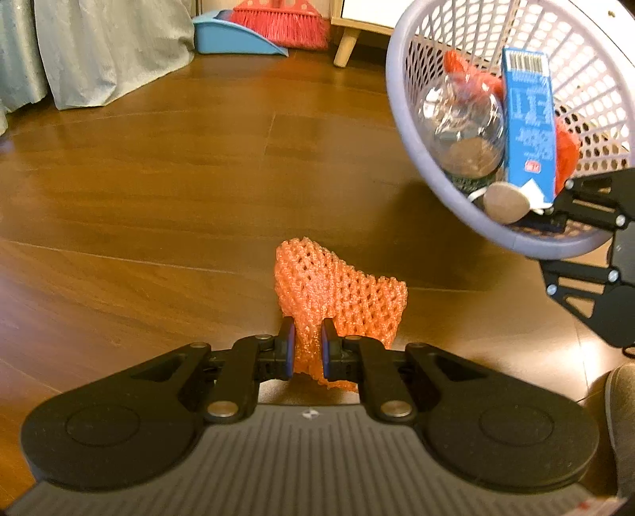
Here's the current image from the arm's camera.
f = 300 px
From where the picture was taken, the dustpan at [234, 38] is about 48cm away.
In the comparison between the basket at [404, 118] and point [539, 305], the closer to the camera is the basket at [404, 118].
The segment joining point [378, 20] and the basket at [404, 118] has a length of 49cm.
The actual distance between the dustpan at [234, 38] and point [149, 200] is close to 46cm.
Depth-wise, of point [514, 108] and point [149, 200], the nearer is point [514, 108].
